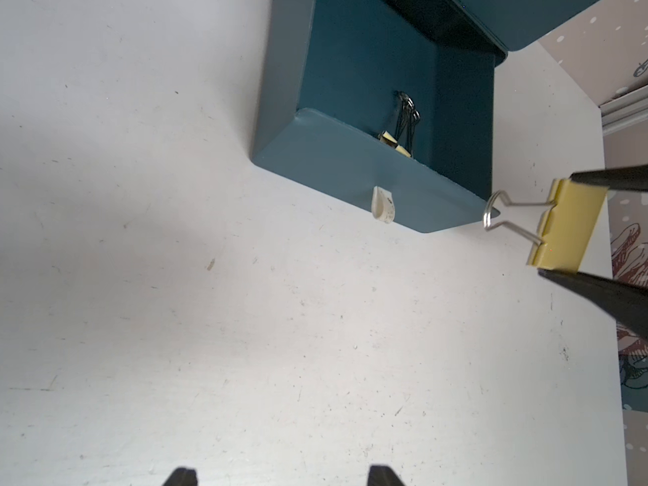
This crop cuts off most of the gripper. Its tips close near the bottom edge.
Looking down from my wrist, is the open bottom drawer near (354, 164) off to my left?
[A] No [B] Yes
A
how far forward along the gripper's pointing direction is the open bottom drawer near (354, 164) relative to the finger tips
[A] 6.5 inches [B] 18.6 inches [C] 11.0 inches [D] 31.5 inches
A
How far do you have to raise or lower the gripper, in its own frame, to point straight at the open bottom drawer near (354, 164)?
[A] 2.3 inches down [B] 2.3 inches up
B
